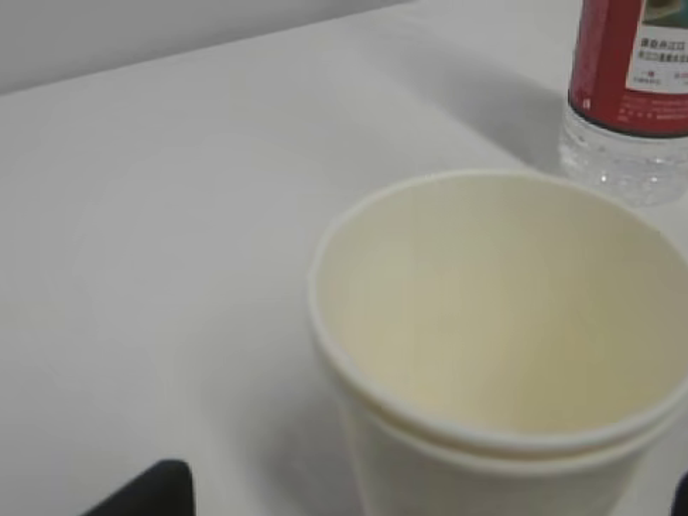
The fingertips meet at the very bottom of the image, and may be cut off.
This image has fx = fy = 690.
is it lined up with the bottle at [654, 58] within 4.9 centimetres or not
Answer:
Nope
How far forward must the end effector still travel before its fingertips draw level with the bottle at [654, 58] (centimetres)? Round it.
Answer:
17
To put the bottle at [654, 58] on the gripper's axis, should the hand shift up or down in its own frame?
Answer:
up
